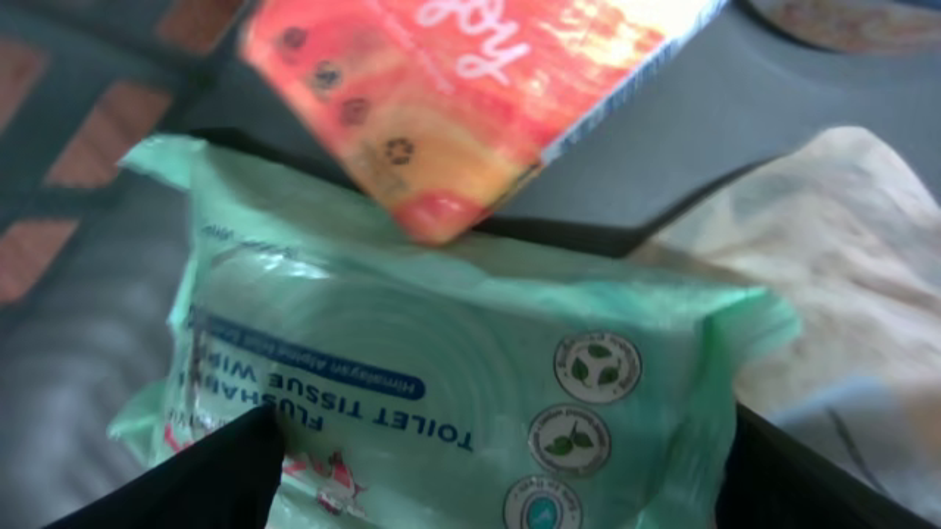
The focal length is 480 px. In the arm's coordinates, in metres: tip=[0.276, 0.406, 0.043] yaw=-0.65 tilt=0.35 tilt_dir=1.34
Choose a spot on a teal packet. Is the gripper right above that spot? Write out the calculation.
Teal packet: at (491, 372)
Going straight down, the gripper lands at: (467, 434)
Error right in the image ≈ 0.005 m
Error up in the image ≈ 0.015 m
Image right, in the arm's axes = (cos(yaw), sin(yaw)) = (cos(-0.65), sin(-0.65)) = (0.796, -0.605)
Image up, in the arm's axes = (-sin(yaw), cos(yaw)) = (0.605, 0.796)
Move = error right · image right + error up · image up = 0.005 · (0.796, -0.605) + 0.015 · (0.605, 0.796) = (0.013, 0.009) m
Target = tip + move = (0.276, 0.406) + (0.013, 0.009) = (0.289, 0.415) m
Distance to move = √(0.013² + 0.009²) = 0.016 m
Lined up (within 0.02 m)? 0.016 < 0.02, so yes
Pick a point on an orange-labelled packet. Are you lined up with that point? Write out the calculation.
Orange-labelled packet: at (446, 90)
Going straight down, the gripper lands at: (467, 434)
Error right in the image ≈ -0.005 m
Error up in the image ≈ 0.066 m
Image right, in the arm's axes = (cos(yaw), sin(yaw)) = (cos(-0.65), sin(-0.65)) = (0.796, -0.605)
Image up, in the arm's axes = (-sin(yaw), cos(yaw)) = (0.605, 0.796)
Move = error right · image right + error up · image up = -0.005 · (0.796, -0.605) + 0.066 · (0.605, 0.796) = (0.036, 0.056) m
Target = tip + move = (0.276, 0.406) + (0.036, 0.056) = (0.312, 0.462) m
Distance to move = √(0.036² + 0.056²) = 0.067 m
Lined up (within 0.02 m)? 0.067 ≥ 0.02, so no
